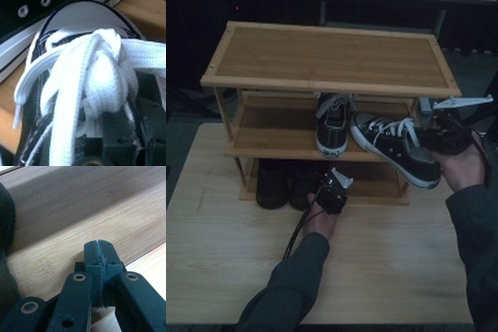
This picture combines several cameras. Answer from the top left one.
The 3D distance between the spot at 8,113 and the spot at 164,160 comes to 15.0 cm.
In terms of distance to the camera, between the spot at 47,13 and the spot at 162,158 the larger belongs to the spot at 47,13.
The distance from the camera to the spot at 33,30 is 22.7 cm.
The spot at 8,113 and the spot at 114,103 differ in depth, and the closer of them is the spot at 114,103.
In camera coordinates, the spot at 164,160 has a depth of 7.5 cm.
The camera's distance to the spot at 96,112 comes out to 9.5 cm.
The 3D distance between the spot at 96,112 and the spot at 114,103 comes to 0.7 cm.
